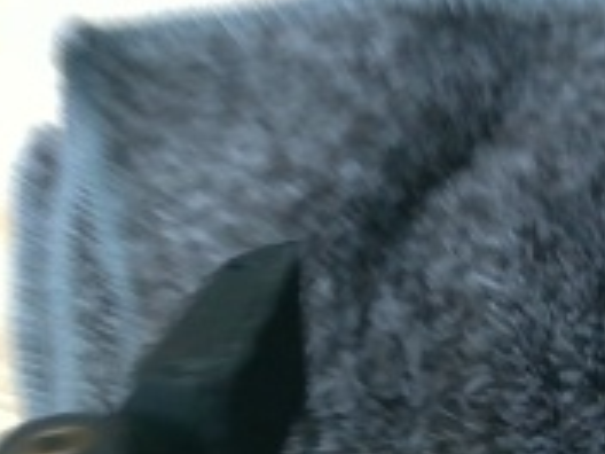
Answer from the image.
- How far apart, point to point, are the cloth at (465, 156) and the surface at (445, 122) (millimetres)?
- Approximately 7 mm.
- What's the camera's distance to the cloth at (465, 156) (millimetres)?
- Estimated at 132 mm.
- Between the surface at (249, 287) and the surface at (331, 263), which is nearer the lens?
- The surface at (249, 287) is nearer the lens.
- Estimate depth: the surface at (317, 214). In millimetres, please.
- It's about 127 mm away.
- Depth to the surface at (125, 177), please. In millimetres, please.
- The camera is 142 mm from the surface at (125, 177).
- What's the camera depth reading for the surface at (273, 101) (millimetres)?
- About 135 mm.
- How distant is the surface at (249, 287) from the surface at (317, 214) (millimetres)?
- Approximately 41 mm.
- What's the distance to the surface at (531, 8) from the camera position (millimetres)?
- 136 mm from the camera.
